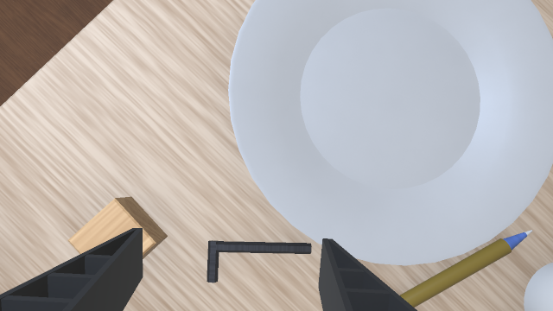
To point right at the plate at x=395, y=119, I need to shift 3.6 in to the right and 1.2 in up.
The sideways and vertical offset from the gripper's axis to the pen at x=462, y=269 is 5.1 in to the right and 2.3 in down.
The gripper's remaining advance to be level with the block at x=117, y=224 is 3.1 in.
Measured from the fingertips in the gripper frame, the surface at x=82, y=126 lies 4.1 in to the left, 1.1 in up and 4.9 in forward.
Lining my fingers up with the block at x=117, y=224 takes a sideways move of 2.7 in to the left.
